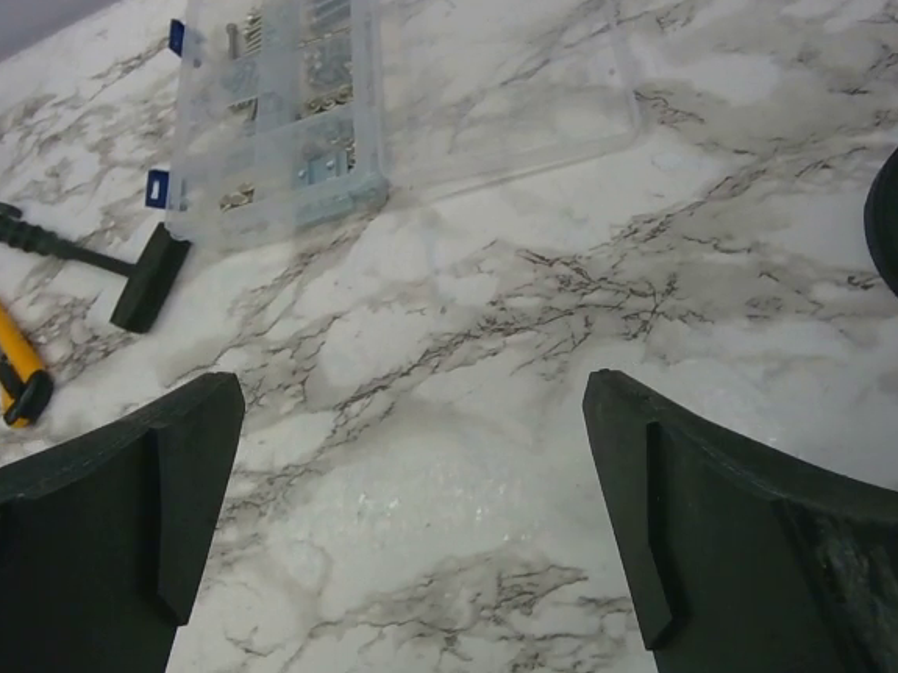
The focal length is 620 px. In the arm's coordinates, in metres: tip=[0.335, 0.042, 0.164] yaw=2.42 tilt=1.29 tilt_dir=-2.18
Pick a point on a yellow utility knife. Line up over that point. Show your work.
Yellow utility knife: pixel (3, 348)
Where the gripper would land: (547, 466)
Offset right in the image: about -0.366 m
Offset up in the image: about 0.097 m
Image right, in the arm's axes = (cos(yaw), sin(yaw)) = (cos(2.42), sin(2.42)) = (-0.751, 0.661)
Image up, in the arm's axes = (-sin(yaw), cos(yaw)) = (-0.661, -0.751)
Move = offset right * image right + offset up * image up = -0.366 * (-0.751, 0.661) + 0.097 * (-0.661, -0.751) = (0.211, -0.315) m
New position = tip + move = (0.335, 0.042) + (0.211, -0.315) = (0.546, -0.273) m
Length of the move = sqrt(0.211^2 + (-0.315)^2) = 0.379 m
Lined up already (within 0.02 m)? 0.379 >= 0.02, so no
